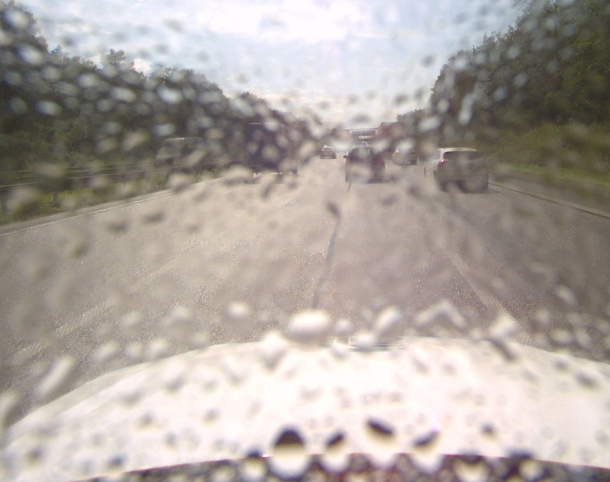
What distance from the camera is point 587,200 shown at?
42.6ft

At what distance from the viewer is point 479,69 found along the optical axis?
68.6 m

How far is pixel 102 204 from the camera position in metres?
15.1

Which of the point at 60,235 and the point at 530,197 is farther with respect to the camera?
the point at 530,197

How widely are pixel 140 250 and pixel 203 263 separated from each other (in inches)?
60.9

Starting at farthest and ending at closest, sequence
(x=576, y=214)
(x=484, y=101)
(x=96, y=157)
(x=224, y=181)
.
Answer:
(x=96, y=157)
(x=484, y=101)
(x=224, y=181)
(x=576, y=214)

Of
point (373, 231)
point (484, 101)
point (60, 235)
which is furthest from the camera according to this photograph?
point (484, 101)

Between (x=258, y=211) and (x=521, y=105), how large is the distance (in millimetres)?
45797

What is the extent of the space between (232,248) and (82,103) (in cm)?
7889

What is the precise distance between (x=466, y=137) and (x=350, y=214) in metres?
60.3

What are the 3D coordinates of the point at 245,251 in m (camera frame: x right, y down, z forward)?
(-0.83, 0.12, 7.66)

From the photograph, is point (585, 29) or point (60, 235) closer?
point (60, 235)

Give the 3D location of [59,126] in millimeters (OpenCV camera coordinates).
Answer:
(-29598, -14020, 64351)

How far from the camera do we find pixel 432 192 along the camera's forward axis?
16118 millimetres

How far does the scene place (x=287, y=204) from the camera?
45.0 feet

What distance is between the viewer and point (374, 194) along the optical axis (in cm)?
1613

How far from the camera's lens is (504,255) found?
6.95 m

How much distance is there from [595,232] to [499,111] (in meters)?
47.2

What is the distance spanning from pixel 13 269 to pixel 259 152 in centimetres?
1660

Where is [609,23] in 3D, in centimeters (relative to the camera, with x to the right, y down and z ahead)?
(1783, -1235, 2687)

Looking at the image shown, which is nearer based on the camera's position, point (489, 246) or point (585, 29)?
point (489, 246)

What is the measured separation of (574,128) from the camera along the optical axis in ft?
102

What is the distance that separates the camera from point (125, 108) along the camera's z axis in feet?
250
